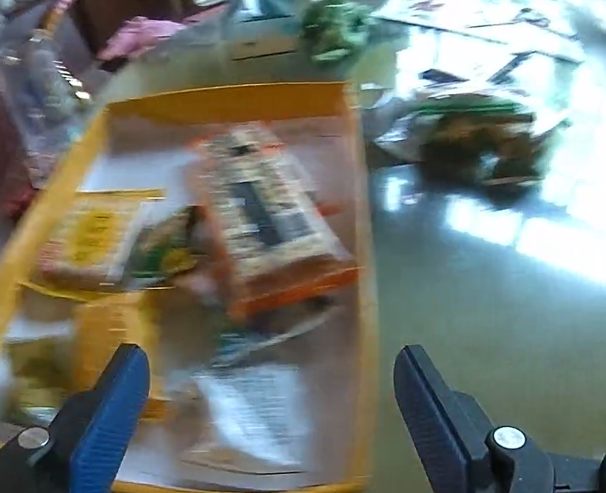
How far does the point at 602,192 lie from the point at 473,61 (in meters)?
0.197

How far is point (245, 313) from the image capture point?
0.712 feet

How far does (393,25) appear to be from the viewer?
0.554 m

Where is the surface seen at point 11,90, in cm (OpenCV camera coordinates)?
(-33.1, -17.8, 39.5)

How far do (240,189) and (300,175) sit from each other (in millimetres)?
56

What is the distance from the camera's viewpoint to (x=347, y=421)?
203mm

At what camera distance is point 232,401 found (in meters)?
0.195

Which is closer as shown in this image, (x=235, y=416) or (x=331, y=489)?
(x=331, y=489)

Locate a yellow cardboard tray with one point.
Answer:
(351, 253)

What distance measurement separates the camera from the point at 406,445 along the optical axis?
0.224 m

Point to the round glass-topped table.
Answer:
(525,324)

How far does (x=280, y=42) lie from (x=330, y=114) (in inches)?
7.34

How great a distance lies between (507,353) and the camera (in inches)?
10.07

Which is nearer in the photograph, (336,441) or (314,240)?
(336,441)

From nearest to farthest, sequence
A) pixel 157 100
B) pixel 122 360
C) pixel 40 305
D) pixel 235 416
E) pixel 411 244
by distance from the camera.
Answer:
1. pixel 122 360
2. pixel 235 416
3. pixel 40 305
4. pixel 411 244
5. pixel 157 100

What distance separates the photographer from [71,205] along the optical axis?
12.13 inches

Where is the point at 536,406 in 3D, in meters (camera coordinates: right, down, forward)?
(0.145, 0.098, 0.228)

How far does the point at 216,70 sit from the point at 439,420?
1.632 ft

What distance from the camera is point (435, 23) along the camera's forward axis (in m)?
0.556
